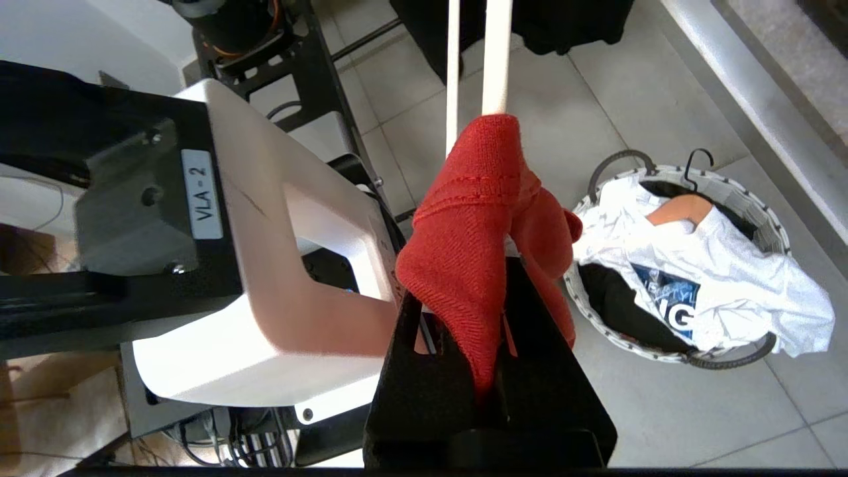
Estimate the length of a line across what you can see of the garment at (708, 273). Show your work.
Physical size ≈ 20.9 cm
Opposite edges: (672, 329), (737, 230)
Size in pixels = sqrt((737 - 672)^2 + (329 - 230)^2) = 118 px
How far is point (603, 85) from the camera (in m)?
1.212
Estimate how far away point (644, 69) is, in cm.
118.4
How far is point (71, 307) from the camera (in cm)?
13.2
